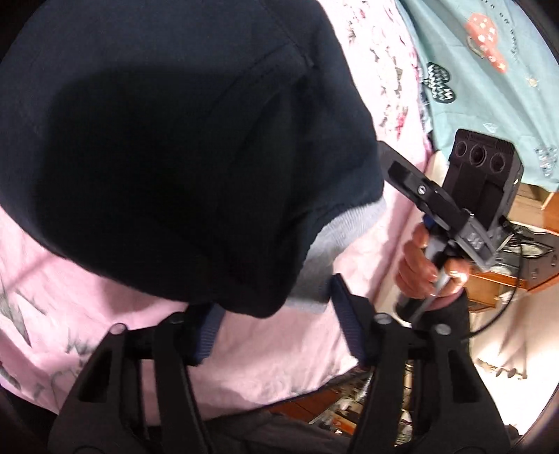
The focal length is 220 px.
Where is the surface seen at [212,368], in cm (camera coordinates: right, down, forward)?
(-5.5, 12.4, 14.4)

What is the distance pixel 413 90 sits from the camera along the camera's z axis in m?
0.39

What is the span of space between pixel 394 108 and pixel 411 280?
31.8 cm

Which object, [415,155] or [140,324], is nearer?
[140,324]

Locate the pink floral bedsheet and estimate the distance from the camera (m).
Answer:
(287, 356), 0.216 m

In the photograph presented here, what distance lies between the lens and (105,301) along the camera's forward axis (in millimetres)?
79

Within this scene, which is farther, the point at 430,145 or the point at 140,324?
the point at 430,145

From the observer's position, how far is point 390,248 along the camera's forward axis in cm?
51.1

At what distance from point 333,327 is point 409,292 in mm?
142

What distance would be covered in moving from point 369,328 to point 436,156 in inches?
30.90

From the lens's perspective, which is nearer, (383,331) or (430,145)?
(383,331)

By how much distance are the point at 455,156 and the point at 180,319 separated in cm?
27.0

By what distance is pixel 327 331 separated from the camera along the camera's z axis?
0.28 metres

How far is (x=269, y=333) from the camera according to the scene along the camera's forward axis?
7.22 inches

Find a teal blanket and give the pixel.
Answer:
[489,80]

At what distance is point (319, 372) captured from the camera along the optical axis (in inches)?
11.13

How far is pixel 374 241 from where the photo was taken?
0.39m

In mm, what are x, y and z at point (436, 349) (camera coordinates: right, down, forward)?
(58, 47, 51)

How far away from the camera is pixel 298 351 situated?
0.23 meters
